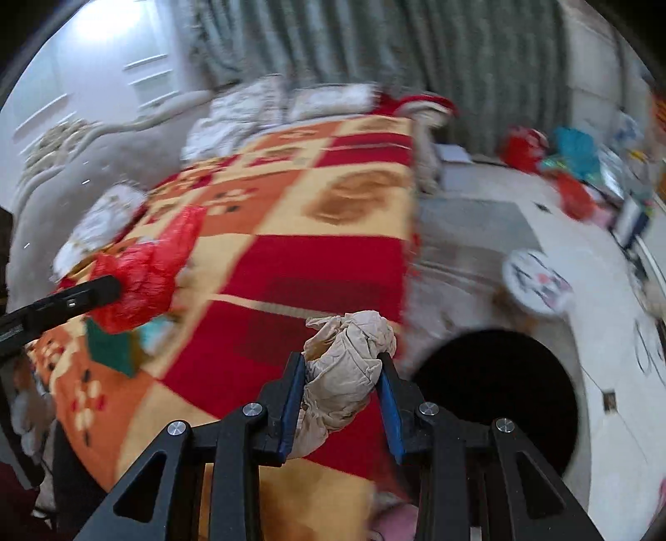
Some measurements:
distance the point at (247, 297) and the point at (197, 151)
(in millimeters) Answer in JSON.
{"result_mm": 1611}
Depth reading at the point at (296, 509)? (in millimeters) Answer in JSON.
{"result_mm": 147}
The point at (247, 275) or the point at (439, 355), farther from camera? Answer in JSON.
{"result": "point at (247, 275)"}
